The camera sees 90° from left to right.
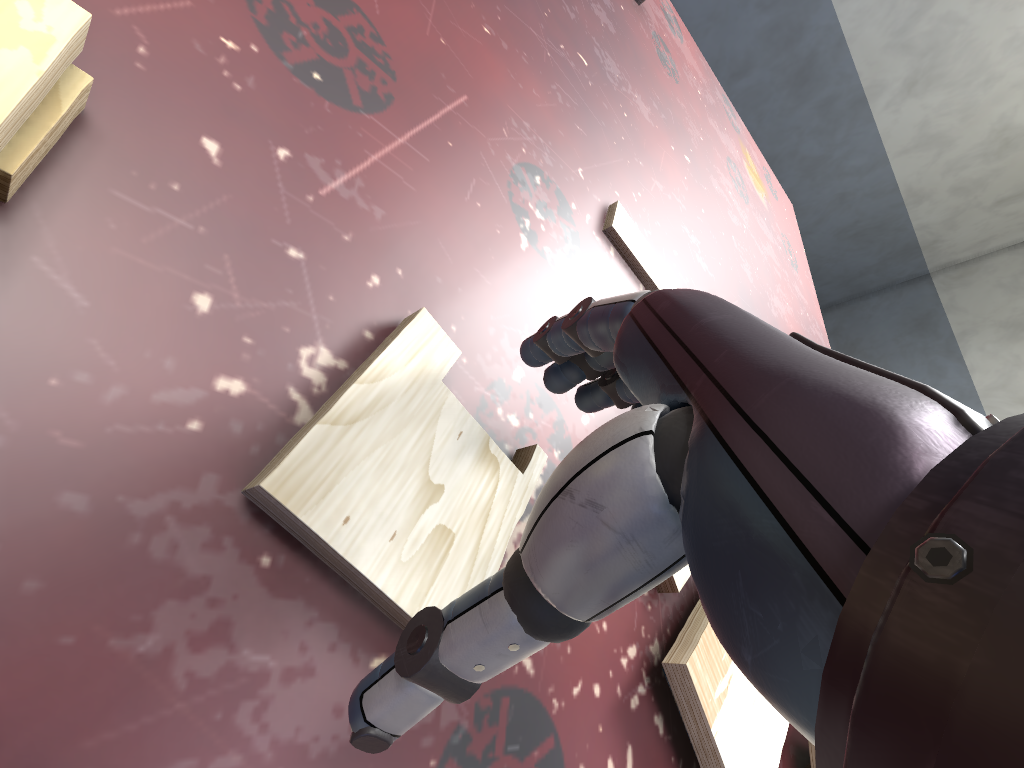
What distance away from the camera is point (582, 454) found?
8.4cm

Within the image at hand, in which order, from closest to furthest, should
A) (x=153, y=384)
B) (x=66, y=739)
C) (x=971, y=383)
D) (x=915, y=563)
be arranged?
(x=915, y=563) < (x=66, y=739) < (x=153, y=384) < (x=971, y=383)

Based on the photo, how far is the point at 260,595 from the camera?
5.14 inches

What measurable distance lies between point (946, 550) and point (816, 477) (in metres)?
0.02

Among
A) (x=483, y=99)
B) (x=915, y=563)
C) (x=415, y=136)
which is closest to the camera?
(x=915, y=563)

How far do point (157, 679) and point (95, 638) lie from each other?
16 millimetres

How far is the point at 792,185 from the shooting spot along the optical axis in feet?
6.69

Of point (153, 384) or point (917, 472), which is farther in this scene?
point (153, 384)

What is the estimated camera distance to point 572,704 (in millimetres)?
199

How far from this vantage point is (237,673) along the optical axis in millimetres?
122

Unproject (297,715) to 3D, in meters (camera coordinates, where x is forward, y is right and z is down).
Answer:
(0.129, -0.054, 0.083)

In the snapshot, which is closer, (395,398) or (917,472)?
(917,472)

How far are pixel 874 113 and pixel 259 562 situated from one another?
229.4 centimetres

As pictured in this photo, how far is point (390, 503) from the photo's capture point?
5.98 inches

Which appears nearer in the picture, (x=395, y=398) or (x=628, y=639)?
(x=395, y=398)

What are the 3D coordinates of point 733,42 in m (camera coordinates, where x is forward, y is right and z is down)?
(1.575, 0.677, -1.044)

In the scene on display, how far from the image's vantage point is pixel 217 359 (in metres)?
0.14

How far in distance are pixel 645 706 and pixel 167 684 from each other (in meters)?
0.20

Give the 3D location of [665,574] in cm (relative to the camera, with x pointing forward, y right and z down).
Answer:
(8.0, 2.4, 3.0)

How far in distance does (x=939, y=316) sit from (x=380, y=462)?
299.2 centimetres

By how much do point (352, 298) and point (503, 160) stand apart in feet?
0.47

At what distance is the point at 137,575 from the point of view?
0.11 metres

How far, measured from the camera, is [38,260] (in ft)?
0.38
